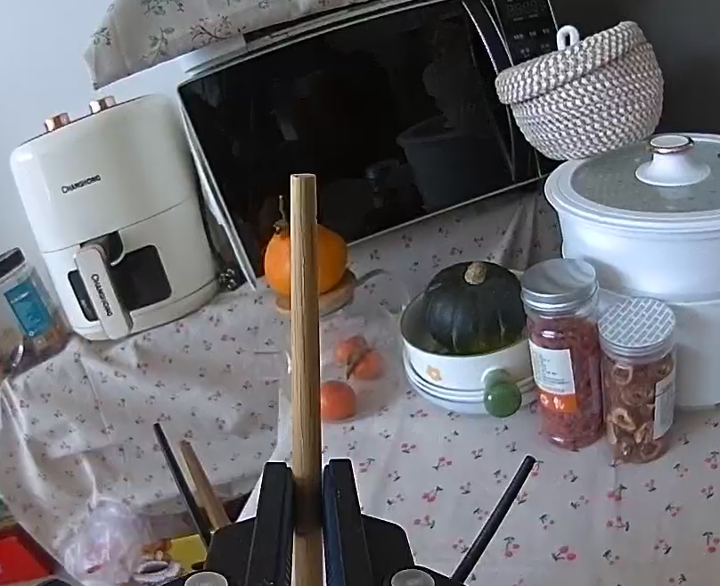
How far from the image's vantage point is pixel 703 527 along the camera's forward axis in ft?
1.00

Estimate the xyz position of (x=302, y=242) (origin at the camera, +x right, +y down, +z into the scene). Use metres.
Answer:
(-0.016, -0.014, 0.149)

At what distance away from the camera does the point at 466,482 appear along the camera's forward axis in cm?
42.2

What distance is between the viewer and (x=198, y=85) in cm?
52.7

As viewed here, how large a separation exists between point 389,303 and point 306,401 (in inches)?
17.44

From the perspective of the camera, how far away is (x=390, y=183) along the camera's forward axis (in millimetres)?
623

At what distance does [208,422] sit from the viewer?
69.4cm

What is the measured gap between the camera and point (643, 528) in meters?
0.33

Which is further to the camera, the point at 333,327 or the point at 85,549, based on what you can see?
the point at 85,549

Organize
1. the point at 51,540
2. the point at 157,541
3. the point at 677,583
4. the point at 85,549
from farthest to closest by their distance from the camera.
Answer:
the point at 51,540
the point at 157,541
the point at 85,549
the point at 677,583

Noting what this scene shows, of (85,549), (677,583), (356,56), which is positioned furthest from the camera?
(85,549)

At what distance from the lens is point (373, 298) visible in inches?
21.88

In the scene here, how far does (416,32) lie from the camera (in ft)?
1.82

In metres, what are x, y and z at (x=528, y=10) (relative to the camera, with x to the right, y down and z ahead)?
(0.202, -0.331, 0.561)

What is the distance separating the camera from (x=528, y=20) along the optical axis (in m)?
0.56

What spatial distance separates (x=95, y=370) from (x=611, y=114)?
0.66 meters

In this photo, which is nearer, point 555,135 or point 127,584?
point 555,135

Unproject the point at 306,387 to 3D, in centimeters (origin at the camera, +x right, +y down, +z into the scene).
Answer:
(-1.3, 2.3, 13.3)

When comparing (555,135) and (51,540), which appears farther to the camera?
(51,540)

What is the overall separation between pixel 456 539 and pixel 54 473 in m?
0.60

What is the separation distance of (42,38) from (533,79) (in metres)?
0.76

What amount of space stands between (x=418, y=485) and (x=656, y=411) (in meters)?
0.20

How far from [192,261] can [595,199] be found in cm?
48.6
